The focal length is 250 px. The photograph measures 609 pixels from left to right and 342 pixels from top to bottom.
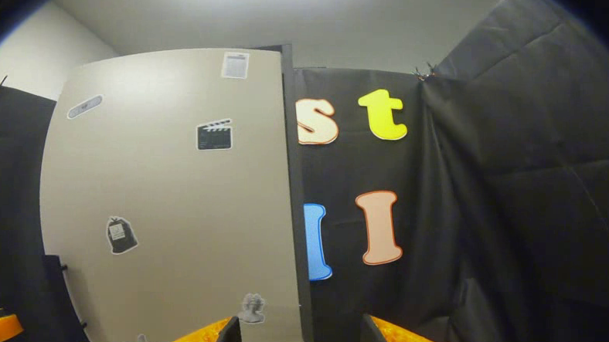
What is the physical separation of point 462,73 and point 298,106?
2.214 feet

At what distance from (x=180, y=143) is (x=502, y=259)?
92.1 centimetres

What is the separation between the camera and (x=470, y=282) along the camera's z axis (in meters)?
0.726

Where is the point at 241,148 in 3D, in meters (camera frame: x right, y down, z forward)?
(-0.079, -0.034, 0.306)

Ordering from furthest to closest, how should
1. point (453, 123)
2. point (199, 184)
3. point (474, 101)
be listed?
point (453, 123), point (474, 101), point (199, 184)

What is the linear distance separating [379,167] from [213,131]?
0.779m

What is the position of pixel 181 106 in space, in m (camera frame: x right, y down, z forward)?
(-0.182, -0.118, 0.332)

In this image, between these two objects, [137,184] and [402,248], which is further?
[402,248]

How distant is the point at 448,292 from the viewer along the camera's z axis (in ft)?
2.560

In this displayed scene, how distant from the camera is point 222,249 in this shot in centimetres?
27.8

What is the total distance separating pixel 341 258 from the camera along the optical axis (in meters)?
0.835

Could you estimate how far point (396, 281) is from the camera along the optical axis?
85.1cm

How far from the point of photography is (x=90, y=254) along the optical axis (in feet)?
0.819

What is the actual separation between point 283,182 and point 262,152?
2.02 inches

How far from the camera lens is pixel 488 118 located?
633 mm

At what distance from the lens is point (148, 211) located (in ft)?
0.974

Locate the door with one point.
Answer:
(167, 242)

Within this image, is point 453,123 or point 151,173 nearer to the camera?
point 151,173
